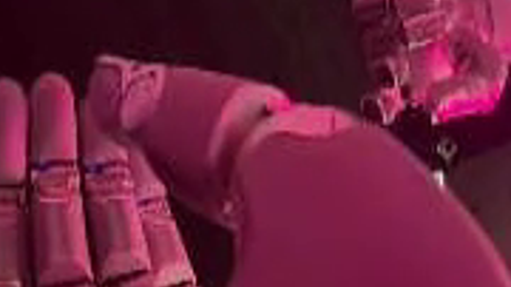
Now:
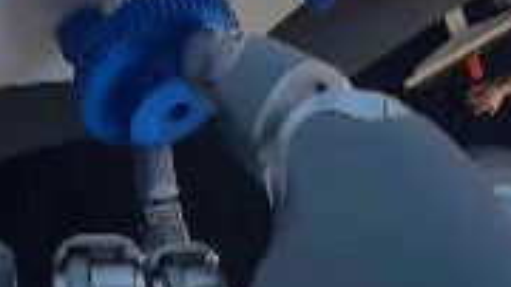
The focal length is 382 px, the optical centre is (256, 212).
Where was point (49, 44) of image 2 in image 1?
out of view
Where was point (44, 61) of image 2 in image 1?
out of view
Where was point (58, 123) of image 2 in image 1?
out of view
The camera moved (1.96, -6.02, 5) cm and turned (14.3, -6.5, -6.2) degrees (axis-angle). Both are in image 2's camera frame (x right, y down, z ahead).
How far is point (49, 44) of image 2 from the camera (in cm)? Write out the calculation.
Match in image 1: out of view, so can't triangulate
Depth ≈ 14.5 cm
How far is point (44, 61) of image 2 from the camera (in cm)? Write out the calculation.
Match in image 1: out of view, so can't triangulate
Depth ≈ 15.4 cm
